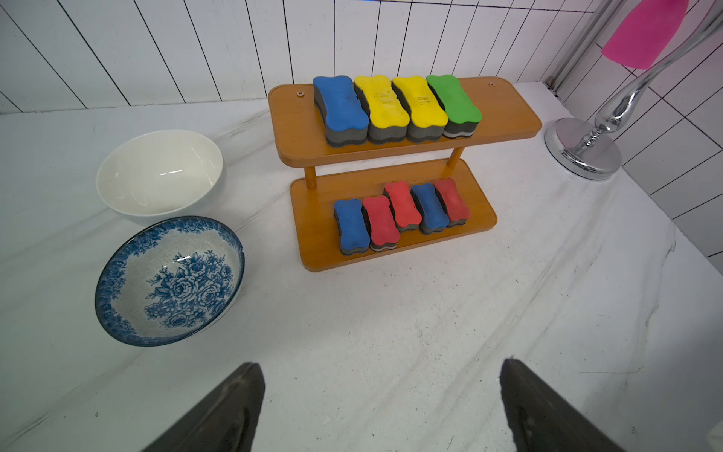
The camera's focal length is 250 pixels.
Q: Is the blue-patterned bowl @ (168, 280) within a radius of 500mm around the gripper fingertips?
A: yes
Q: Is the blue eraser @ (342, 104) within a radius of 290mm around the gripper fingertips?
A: yes
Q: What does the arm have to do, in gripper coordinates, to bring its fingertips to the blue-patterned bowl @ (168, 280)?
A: left: 220mm; down: 81mm; forward: 155mm
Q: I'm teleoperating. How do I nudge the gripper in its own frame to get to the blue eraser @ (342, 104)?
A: left: 28mm; up: 78mm; forward: 181mm
